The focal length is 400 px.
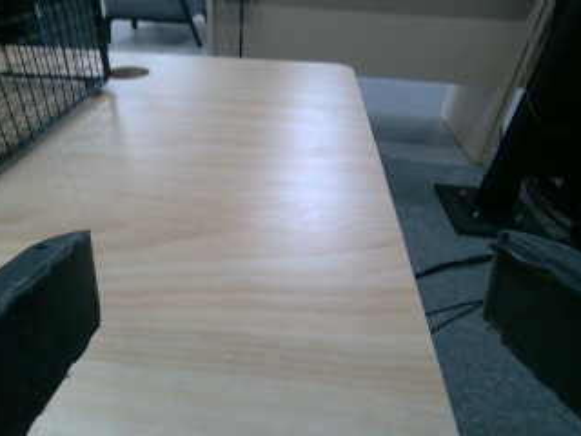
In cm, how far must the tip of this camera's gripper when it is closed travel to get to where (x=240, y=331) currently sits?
6.0

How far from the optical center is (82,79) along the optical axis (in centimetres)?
36.8

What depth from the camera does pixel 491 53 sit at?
1553 millimetres

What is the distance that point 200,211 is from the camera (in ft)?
0.72

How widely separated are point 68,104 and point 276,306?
281 mm

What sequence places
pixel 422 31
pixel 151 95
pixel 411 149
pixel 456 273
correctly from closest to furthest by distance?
pixel 151 95
pixel 456 273
pixel 422 31
pixel 411 149

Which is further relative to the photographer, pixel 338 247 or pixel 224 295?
pixel 338 247

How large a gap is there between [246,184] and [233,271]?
0.250ft

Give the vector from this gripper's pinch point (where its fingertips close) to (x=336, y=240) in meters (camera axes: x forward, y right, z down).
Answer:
(0.094, 0.024, 0.003)

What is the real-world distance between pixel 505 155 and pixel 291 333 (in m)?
1.15

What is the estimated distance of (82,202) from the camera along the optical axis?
21.6 cm

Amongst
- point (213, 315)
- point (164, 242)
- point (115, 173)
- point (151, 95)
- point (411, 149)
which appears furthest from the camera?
point (411, 149)

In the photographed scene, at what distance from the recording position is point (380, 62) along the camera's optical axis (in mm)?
1564

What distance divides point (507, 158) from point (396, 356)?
113.5 cm

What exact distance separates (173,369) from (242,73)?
36.3 centimetres

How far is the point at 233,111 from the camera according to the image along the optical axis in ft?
1.11

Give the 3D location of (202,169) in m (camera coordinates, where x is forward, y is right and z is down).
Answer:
(0.255, -0.058, -0.032)

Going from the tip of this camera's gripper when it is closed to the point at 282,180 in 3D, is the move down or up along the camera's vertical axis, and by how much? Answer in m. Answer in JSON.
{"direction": "up", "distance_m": 0.032}

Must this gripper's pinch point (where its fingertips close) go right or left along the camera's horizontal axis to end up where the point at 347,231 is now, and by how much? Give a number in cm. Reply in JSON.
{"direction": "right", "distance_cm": 3.1}

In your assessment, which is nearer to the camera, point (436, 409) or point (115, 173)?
point (436, 409)

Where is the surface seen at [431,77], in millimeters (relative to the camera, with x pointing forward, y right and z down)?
(1601, 549, -554)

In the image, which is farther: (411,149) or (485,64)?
(411,149)

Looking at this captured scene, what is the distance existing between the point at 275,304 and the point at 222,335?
0.088ft

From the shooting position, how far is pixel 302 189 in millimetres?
243

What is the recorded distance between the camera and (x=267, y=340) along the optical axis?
0.505ft

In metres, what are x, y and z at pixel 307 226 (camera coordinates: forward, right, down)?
(0.214, 0.009, 0.004)

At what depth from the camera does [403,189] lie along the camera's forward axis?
140.3cm
